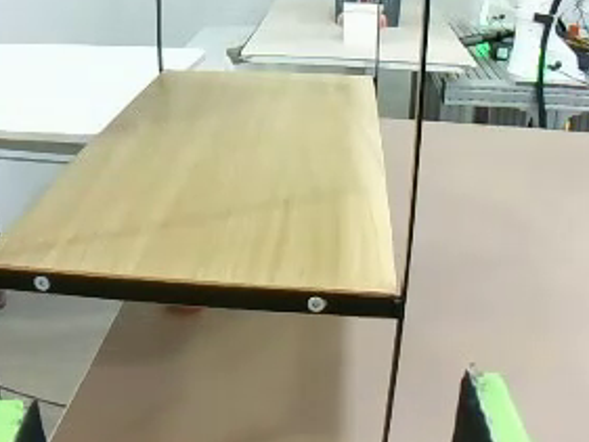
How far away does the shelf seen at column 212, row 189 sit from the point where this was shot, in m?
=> It's roughly 0.430 m from the lens.
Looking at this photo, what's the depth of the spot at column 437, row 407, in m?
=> It's roughly 0.510 m from the lens.
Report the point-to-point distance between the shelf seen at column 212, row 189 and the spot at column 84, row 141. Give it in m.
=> Somewhere around 0.662 m.
